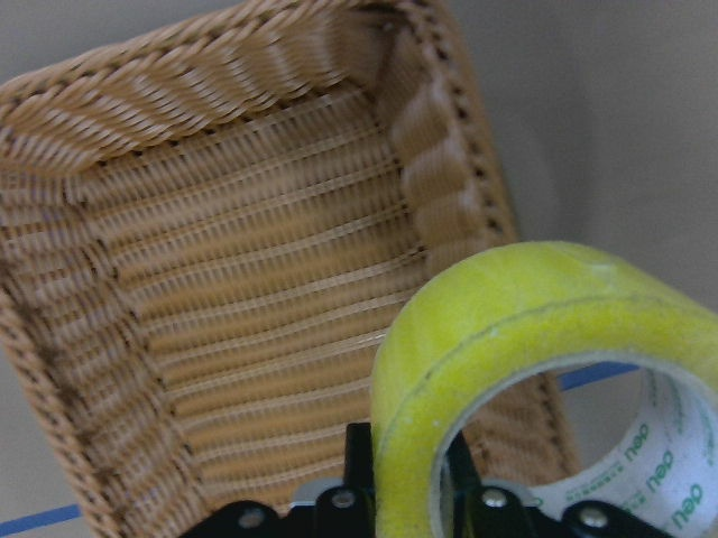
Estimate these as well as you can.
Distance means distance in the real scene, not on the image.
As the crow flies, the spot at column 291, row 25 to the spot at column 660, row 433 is 20 cm.
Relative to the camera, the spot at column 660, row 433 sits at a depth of 16 cm.
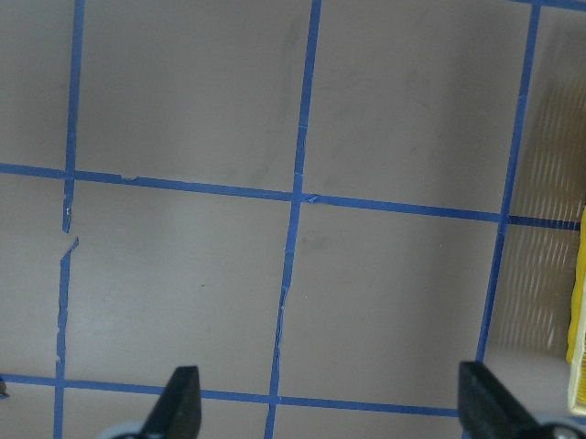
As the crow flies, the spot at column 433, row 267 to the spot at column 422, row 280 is 2 cm.
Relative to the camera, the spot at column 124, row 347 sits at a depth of 49 cm.
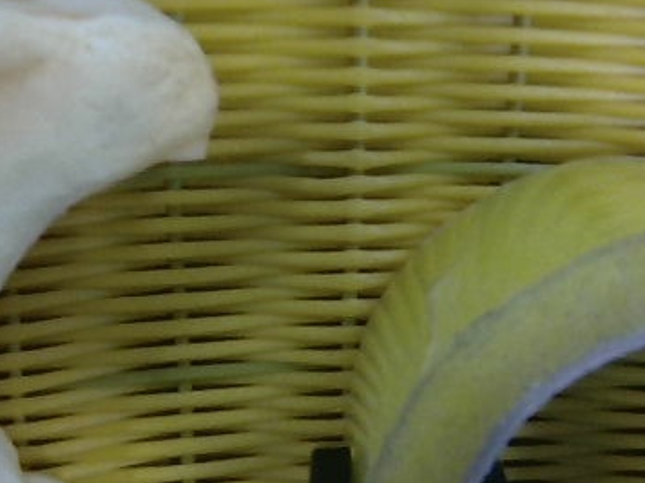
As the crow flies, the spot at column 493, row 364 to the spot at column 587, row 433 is 8 cm.
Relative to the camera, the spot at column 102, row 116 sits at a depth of 13 cm.
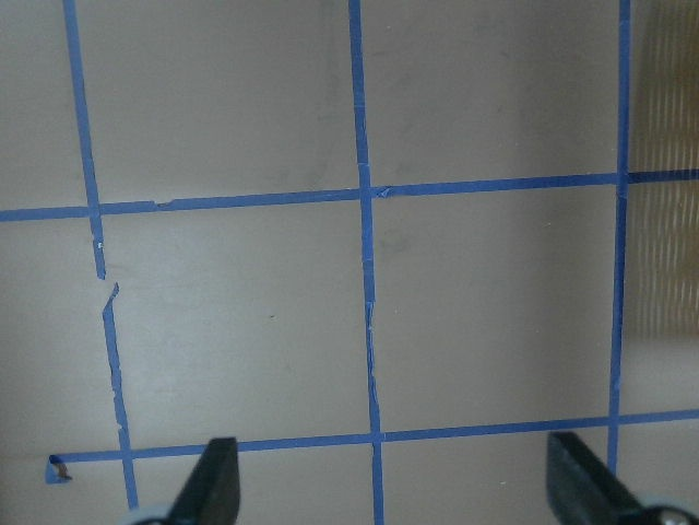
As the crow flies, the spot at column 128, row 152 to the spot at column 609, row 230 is 45 cm.
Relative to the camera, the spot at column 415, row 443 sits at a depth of 51 cm.
